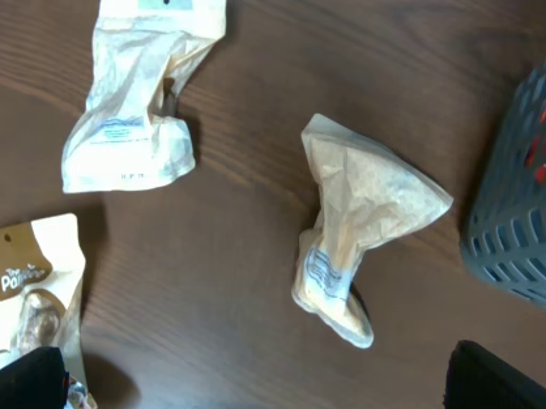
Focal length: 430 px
(1) Measured from the camera's view, what's the offset of the brown-and-white packet located at (16,306) from the crumpled tan packet located at (357,234) in left/right, up/down and forward/back? Use cm. Roughly is fine.
Solution: 31 cm left / 7 cm down / 3 cm forward
(2) Camera directions only: what left/right, up/down and forward/back move takes the brown-and-white packet located at (16,306) to the cream packet located at (135,97)? Use cm. Roughly is fine.
Solution: 11 cm right / 19 cm up / 0 cm back
